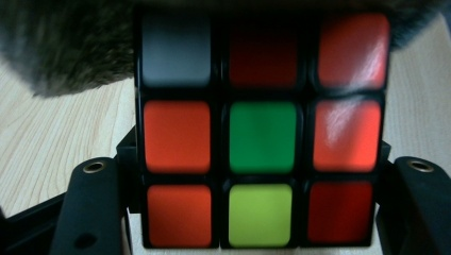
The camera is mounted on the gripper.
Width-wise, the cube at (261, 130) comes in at 2 centimeters.
